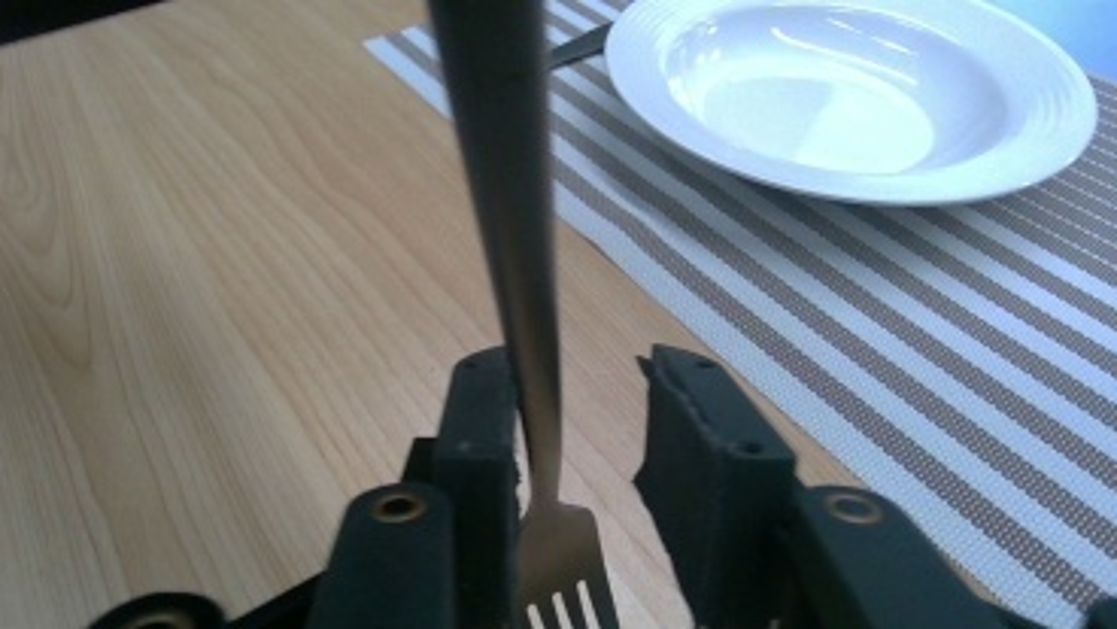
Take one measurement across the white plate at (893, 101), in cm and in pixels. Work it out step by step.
Actual span ≈ 19.3 cm
Edges: (629, 103), (1094, 103)
Apparent span = 1094 − 629 = 465 px
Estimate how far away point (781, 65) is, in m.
0.351
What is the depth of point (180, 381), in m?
0.244
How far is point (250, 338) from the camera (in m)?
0.256
